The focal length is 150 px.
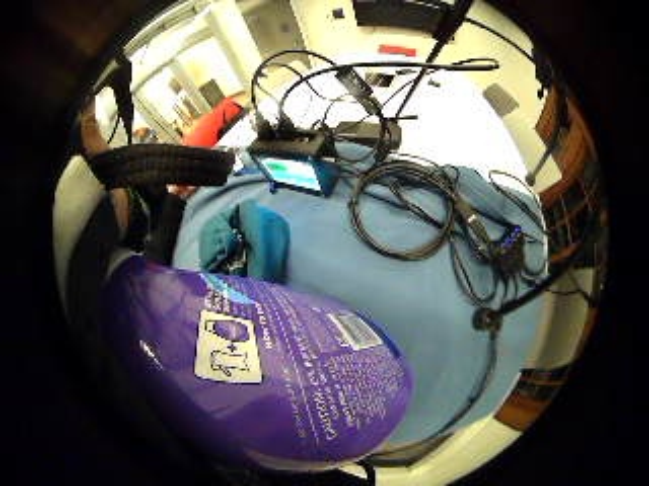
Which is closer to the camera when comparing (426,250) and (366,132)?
(426,250)

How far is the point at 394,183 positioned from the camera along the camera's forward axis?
8.70 inches

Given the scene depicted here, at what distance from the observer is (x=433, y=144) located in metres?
0.24

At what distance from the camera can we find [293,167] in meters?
0.21

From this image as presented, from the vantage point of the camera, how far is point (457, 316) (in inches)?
5.67

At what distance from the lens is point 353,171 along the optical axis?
0.790 ft

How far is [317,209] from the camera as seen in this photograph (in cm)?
25.0

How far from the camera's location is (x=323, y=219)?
241 millimetres

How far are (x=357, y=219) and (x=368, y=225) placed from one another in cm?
1.8

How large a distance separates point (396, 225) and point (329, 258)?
106 millimetres

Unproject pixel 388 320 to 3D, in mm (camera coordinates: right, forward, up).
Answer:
(74, 169, -110)

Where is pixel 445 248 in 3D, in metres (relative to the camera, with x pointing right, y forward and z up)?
(0.160, 0.179, -0.019)

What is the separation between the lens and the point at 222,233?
7.74 inches

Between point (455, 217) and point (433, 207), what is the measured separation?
0.04 meters

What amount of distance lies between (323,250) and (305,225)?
0.172 ft

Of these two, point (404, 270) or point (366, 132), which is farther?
point (366, 132)

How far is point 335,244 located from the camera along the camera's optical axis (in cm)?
22.2

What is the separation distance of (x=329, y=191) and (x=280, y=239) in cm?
11.1

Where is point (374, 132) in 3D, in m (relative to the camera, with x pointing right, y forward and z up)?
(0.085, 0.252, 0.194)

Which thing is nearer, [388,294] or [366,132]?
[388,294]

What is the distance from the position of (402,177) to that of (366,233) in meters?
0.11
